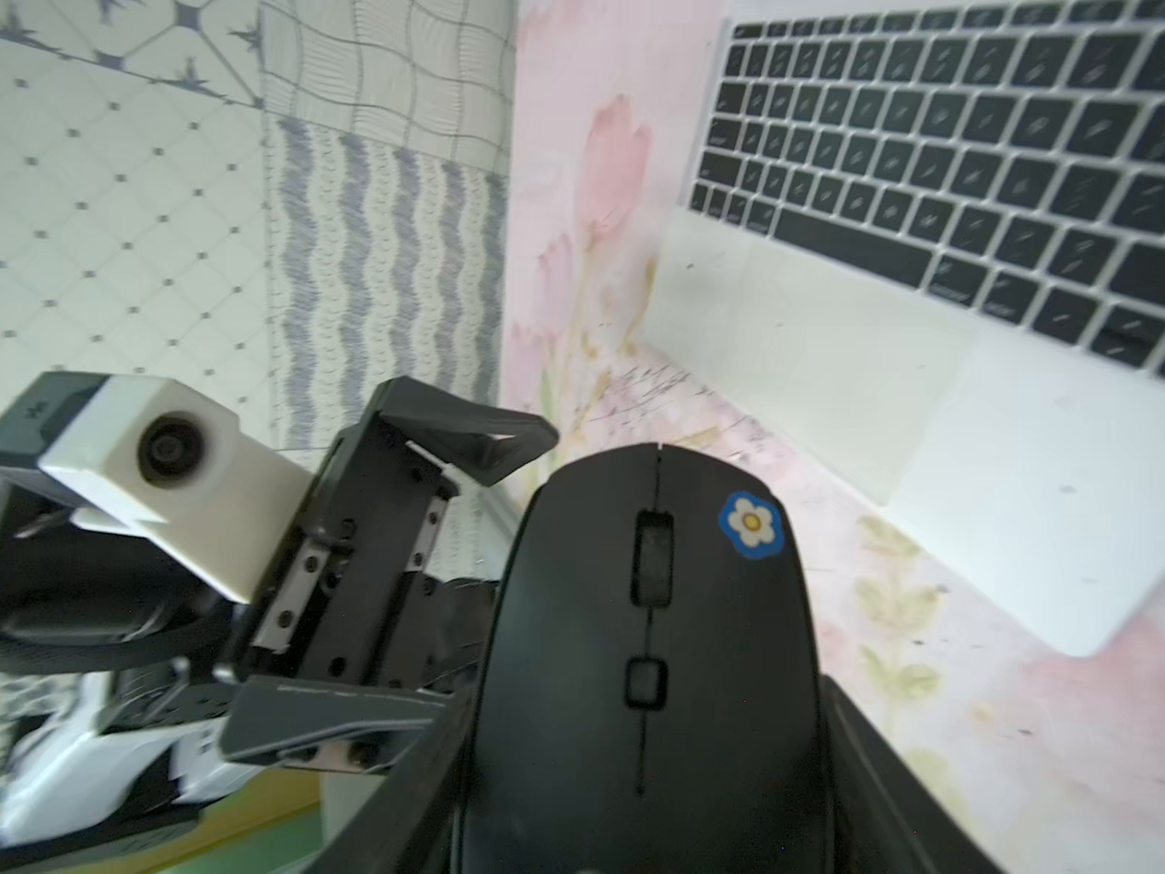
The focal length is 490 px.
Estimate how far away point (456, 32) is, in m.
0.592
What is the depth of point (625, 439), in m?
0.431
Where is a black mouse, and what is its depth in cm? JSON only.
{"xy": [647, 754], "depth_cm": 7.3}
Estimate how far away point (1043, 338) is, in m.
0.182
